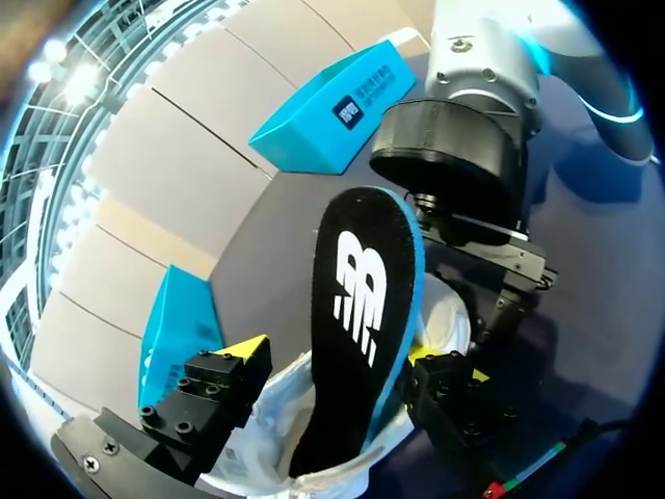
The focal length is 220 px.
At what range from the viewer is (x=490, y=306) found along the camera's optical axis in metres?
0.147

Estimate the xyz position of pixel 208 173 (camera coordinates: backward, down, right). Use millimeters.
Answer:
(-1408, -623, -935)

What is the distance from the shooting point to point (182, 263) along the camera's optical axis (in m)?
1.639

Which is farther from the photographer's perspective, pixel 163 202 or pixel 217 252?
pixel 217 252

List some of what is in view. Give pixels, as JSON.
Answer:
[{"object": "white fabric shoe", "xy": [266, 436]}]

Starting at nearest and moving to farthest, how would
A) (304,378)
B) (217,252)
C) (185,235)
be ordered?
(304,378) → (185,235) → (217,252)

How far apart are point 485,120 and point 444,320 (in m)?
0.085

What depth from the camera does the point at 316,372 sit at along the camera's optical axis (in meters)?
0.132

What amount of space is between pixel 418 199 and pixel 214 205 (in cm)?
178.6

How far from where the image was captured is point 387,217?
7.3cm

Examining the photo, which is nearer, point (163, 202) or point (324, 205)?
point (324, 205)

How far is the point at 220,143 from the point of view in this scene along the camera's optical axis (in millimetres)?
1356

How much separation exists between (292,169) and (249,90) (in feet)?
4.622

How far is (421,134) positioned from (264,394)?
0.159 metres

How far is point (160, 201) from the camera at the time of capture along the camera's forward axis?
128.9 cm

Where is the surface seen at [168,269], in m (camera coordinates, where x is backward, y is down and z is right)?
(-0.468, 0.040, -0.431)

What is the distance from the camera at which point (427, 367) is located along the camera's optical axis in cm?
6.7

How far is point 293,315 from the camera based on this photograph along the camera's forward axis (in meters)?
0.298
